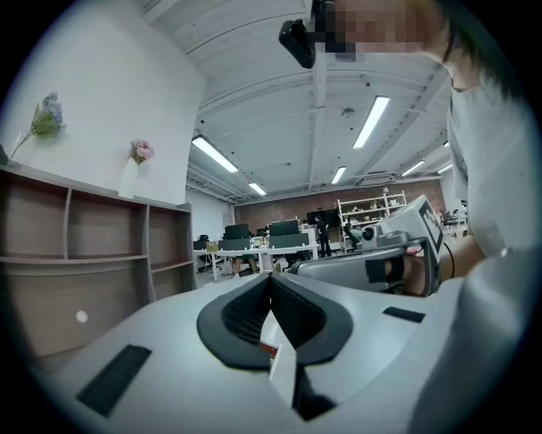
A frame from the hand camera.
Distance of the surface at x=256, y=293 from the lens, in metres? 0.087 metres
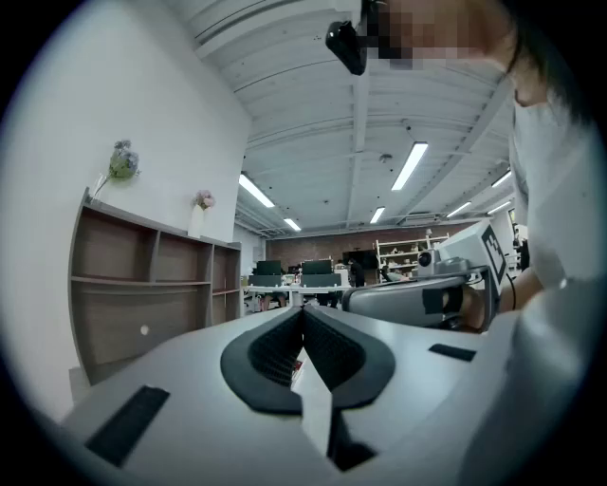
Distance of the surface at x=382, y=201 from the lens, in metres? 3.672 metres
